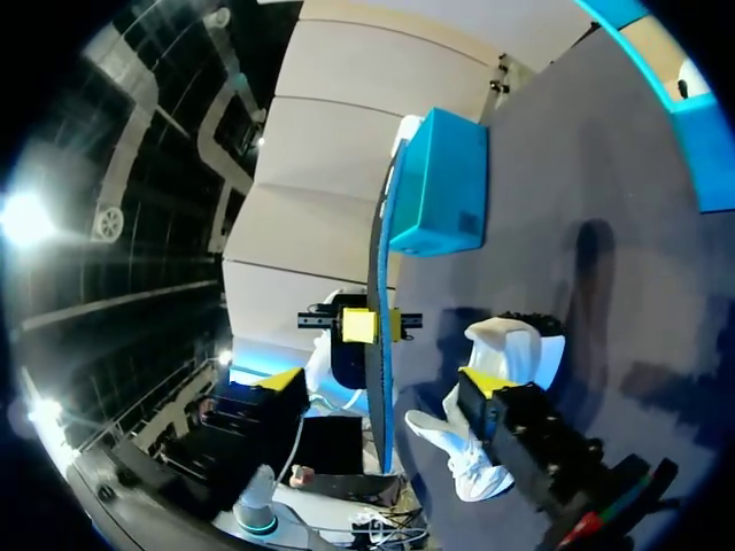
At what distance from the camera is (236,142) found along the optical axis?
13.575 ft

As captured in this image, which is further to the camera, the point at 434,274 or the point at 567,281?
the point at 434,274

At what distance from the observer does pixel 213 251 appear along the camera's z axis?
4951mm

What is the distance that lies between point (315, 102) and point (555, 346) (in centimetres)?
216.9

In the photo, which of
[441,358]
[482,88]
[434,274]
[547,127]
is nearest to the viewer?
[547,127]

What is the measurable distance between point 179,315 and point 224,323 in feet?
5.65

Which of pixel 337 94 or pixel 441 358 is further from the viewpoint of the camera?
pixel 337 94

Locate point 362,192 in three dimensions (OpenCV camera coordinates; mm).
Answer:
(-175, -750, 1912)

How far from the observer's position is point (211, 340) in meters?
5.56

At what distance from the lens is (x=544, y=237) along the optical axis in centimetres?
28.7

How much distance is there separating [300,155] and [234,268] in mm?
1037

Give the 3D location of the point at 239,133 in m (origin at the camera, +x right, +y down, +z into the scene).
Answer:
(-3.342, -3.455, 4.095)

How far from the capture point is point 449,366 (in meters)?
0.49

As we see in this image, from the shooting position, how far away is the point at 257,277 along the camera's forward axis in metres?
1.61

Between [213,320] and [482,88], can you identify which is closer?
[482,88]

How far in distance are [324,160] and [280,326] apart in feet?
4.66

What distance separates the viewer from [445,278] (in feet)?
1.94

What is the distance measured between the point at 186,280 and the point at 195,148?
9.661ft

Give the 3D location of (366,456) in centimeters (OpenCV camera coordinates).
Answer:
(-8.0, 84.2, 95.0)

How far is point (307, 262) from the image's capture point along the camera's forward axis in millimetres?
1676

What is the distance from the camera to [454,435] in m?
0.21

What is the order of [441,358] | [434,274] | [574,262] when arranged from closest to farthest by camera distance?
[574,262] < [441,358] < [434,274]

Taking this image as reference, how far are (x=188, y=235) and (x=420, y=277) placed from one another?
548.4 cm
